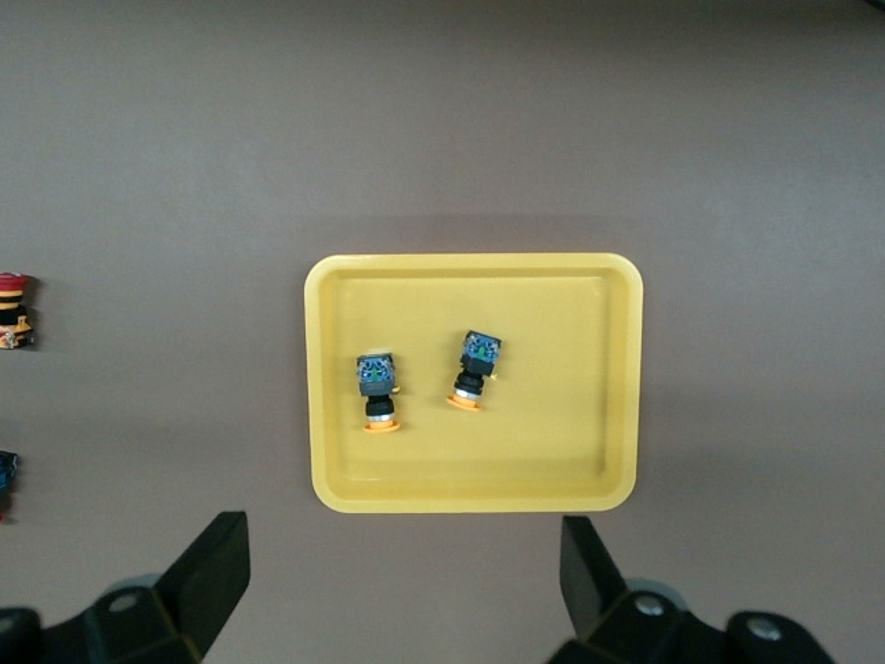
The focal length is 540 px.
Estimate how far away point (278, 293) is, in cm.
55.6
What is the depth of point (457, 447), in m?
0.57
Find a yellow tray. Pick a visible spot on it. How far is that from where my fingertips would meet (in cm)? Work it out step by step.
Where the fingertips would meet: pixel (410, 529), depth ≈ 16.4 cm
Yellow tray: pixel (548, 446), depth ≈ 57.5 cm
Ahead = object depth − fingertip depth = 57.5 − 16.4 = 41.1 cm
Right of the fingertips ≈ 12.1 cm
Down from the fingertips ≈ 6.1 cm
Distance = √(ahead² + right² + down²) = √(41.1² + 12.1² + 6.1²) = 43.3 cm
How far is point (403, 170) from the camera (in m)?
0.54
